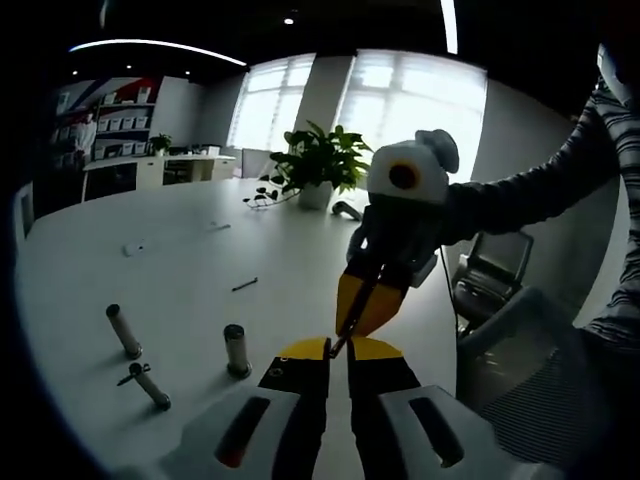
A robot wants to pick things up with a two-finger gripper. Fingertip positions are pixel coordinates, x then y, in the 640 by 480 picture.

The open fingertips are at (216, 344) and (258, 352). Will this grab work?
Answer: Yes

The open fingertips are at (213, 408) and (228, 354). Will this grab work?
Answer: No

